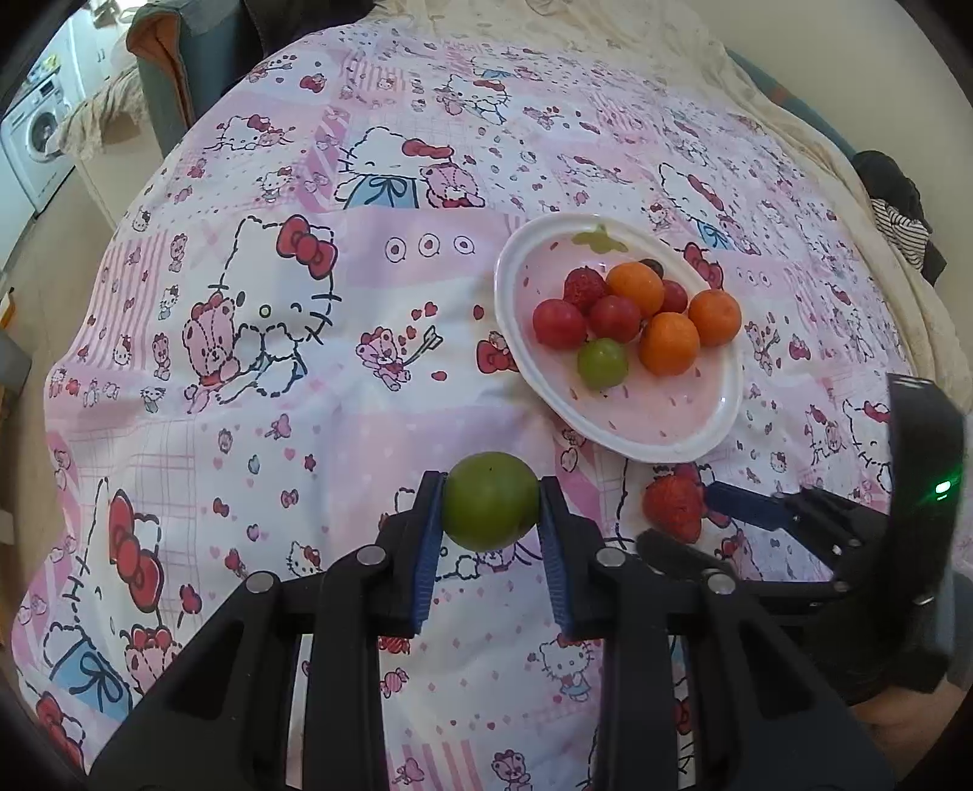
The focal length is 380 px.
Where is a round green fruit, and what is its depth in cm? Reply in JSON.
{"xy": [491, 493], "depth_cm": 10.5}
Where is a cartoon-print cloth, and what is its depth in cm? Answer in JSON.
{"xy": [289, 341], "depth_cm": 18.9}
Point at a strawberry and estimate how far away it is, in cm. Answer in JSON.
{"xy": [585, 286], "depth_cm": 23.2}
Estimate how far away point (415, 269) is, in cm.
22.3
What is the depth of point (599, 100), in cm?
40.1
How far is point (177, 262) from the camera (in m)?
0.168
